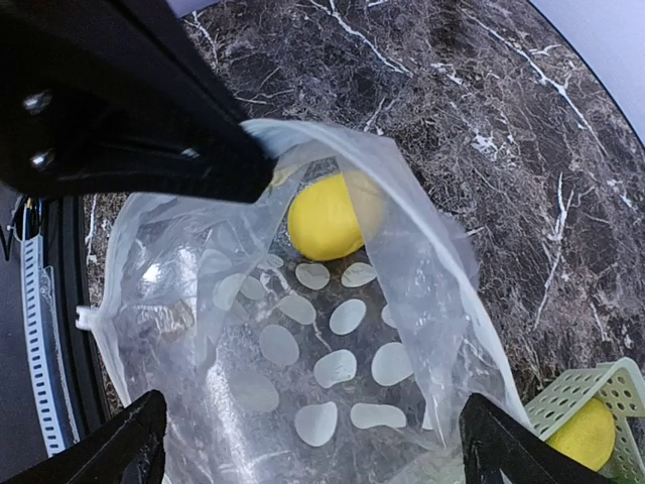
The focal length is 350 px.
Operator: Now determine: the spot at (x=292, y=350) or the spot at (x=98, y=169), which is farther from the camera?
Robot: The spot at (x=292, y=350) is farther.
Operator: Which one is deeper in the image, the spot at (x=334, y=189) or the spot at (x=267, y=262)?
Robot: The spot at (x=267, y=262) is farther.
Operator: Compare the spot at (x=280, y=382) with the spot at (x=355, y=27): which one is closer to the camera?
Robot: Closer: the spot at (x=280, y=382)
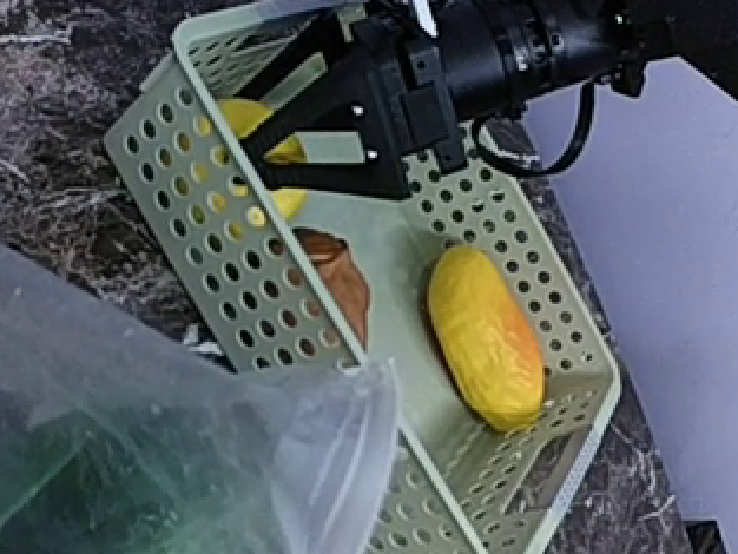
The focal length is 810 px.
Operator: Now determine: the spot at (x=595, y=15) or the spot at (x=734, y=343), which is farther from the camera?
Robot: The spot at (x=734, y=343) is farther.
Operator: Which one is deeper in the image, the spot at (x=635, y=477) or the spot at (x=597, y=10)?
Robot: The spot at (x=635, y=477) is farther.
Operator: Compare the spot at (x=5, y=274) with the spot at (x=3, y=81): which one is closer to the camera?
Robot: Closer: the spot at (x=5, y=274)
